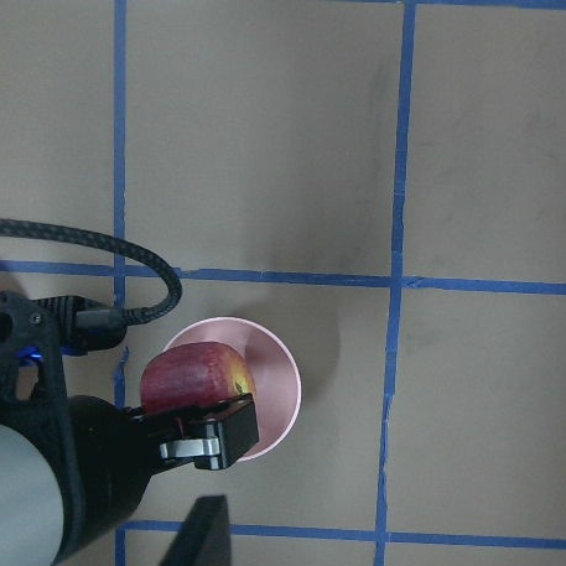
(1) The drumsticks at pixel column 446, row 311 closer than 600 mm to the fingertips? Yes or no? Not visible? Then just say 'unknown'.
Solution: unknown
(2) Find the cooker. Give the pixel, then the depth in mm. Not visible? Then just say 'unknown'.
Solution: unknown
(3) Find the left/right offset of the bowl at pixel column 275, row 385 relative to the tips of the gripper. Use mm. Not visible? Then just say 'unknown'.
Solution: Left by 89 mm.
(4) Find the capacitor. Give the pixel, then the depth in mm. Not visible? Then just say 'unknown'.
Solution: unknown
